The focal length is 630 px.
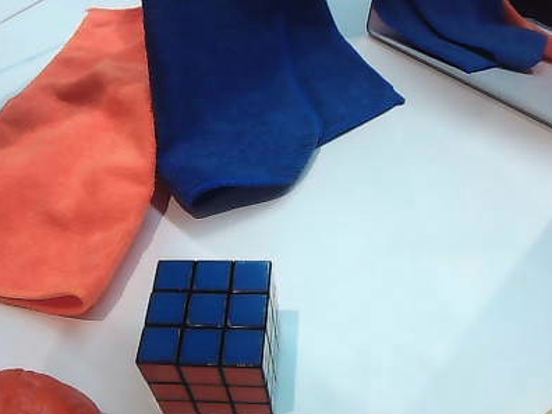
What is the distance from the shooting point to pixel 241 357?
0.270 meters

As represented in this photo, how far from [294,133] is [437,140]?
0.093 m

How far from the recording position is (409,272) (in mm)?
360

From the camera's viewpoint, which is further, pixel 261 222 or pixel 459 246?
pixel 261 222

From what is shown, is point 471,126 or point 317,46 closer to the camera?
point 471,126

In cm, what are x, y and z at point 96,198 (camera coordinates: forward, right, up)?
(39.5, -11.3, 0.5)

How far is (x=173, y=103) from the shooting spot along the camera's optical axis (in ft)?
1.372

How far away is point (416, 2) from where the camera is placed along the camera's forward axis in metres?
0.464

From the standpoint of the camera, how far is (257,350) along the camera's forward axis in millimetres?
272

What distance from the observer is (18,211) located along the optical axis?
393mm

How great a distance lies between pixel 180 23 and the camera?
40.0cm

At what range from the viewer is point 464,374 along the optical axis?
318mm

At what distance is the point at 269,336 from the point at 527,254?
0.162 meters

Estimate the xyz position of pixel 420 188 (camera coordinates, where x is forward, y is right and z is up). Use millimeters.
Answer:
(399, 89, 11)

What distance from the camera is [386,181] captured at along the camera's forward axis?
405 mm

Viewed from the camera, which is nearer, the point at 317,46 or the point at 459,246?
the point at 459,246

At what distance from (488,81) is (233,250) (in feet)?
0.691

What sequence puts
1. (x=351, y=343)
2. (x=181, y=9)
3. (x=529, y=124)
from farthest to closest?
(x=529, y=124) → (x=181, y=9) → (x=351, y=343)

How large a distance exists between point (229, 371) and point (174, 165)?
0.176 metres

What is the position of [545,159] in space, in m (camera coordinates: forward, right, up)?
(0.405, 0.167, 0.029)

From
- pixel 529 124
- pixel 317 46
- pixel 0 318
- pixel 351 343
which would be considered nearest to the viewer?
pixel 351 343
